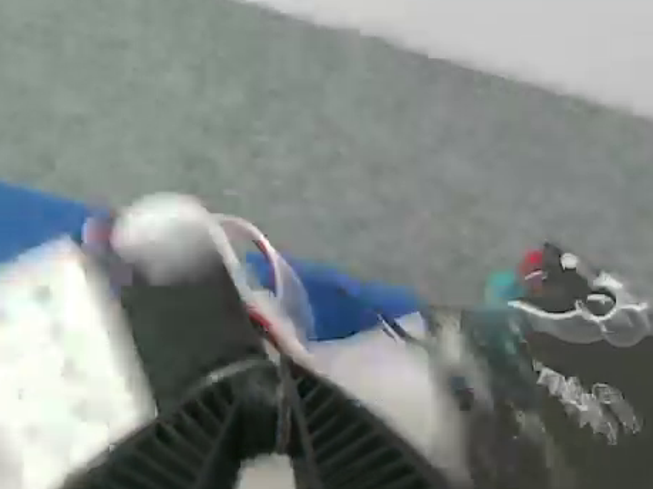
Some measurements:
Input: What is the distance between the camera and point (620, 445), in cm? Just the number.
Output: 33.5
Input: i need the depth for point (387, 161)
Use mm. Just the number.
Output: 475
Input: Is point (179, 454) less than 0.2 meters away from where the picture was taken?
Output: Yes.
